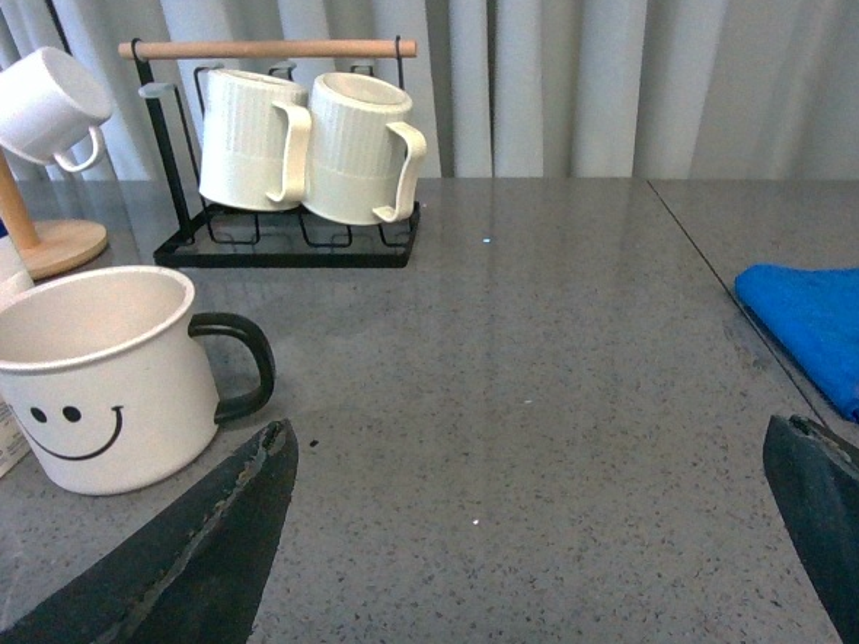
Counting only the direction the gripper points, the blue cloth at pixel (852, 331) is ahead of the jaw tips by 24.1 cm.
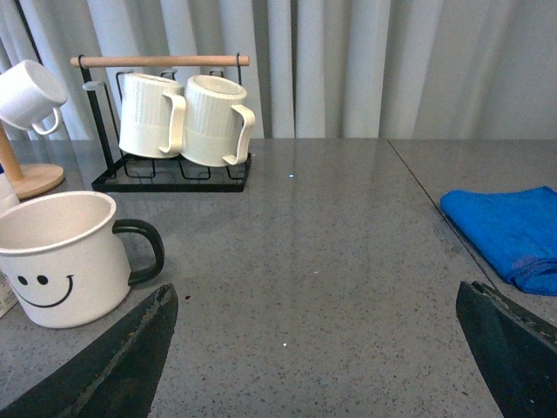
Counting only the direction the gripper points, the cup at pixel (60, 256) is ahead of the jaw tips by 12.3 cm.
